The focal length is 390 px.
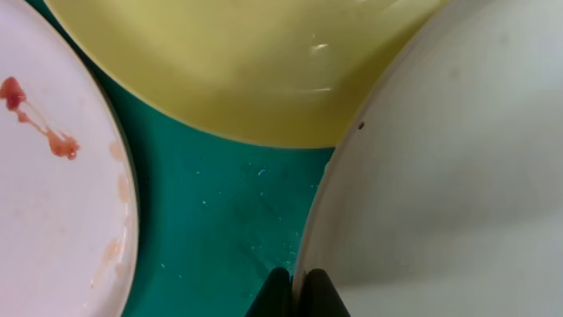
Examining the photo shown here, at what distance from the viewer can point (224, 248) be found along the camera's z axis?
6.26 inches

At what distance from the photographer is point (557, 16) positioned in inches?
4.00

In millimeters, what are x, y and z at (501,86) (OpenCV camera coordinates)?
(65, -21, 109)

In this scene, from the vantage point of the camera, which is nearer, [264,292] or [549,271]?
[264,292]

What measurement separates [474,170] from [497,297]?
4.4 cm

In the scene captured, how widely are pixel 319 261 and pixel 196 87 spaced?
7.5cm

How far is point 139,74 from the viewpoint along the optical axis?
5.36 inches

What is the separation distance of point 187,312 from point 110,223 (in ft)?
0.164

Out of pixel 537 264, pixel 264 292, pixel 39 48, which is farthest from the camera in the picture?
pixel 39 48

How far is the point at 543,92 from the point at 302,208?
0.291 feet

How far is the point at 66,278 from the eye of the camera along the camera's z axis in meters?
0.170

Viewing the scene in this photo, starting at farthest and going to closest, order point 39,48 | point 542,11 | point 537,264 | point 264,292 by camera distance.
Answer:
1. point 39,48
2. point 537,264
3. point 542,11
4. point 264,292

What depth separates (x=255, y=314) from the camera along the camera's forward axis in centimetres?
7.1

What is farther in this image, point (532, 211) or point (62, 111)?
point (62, 111)

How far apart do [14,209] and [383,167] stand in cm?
15.5

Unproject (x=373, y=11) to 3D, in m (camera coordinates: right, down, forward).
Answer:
(0.032, -0.050, 0.129)

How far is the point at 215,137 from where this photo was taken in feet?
0.493

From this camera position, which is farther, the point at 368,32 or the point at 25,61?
the point at 25,61

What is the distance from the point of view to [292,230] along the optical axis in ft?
0.498

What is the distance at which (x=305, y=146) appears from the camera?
5.37 inches

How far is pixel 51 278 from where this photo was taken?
171mm

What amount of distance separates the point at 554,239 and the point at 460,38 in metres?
0.072

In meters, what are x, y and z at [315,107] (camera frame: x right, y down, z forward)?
(0.013, -0.019, 0.139)
